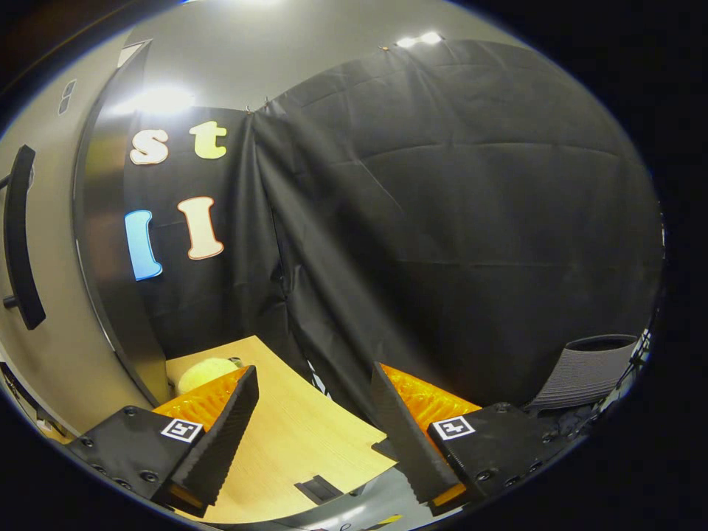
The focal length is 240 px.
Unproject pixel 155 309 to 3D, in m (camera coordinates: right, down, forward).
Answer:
(-0.738, 0.189, 0.639)

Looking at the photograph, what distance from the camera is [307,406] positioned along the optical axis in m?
0.483

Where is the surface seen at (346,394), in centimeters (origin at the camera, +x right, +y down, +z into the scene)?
(-1.0, 60.7, 85.1)

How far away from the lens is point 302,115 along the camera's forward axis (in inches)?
31.94

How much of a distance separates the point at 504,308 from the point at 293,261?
833 mm

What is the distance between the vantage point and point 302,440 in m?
0.368

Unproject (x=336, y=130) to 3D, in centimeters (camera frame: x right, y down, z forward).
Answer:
(-4.0, -55.8, 73.2)

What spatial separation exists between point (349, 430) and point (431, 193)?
27.58 inches

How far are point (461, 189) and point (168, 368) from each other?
1.100m

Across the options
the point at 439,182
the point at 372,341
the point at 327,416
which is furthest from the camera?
the point at 372,341

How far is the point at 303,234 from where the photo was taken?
2.927 ft

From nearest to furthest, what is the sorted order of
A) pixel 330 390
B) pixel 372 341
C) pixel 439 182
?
pixel 439 182, pixel 372 341, pixel 330 390

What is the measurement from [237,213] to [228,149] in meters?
0.422

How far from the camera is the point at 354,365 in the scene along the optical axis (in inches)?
32.92

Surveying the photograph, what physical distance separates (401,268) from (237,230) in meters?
0.766

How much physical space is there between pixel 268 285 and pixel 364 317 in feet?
1.601

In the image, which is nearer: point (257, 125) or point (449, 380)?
point (449, 380)

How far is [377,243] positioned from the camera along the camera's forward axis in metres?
0.723

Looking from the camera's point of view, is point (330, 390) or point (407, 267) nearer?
point (407, 267)

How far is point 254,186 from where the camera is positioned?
1.009 metres

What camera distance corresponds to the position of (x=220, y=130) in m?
0.906

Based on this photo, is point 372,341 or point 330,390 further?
point 330,390

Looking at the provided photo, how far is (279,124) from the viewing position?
89.8cm
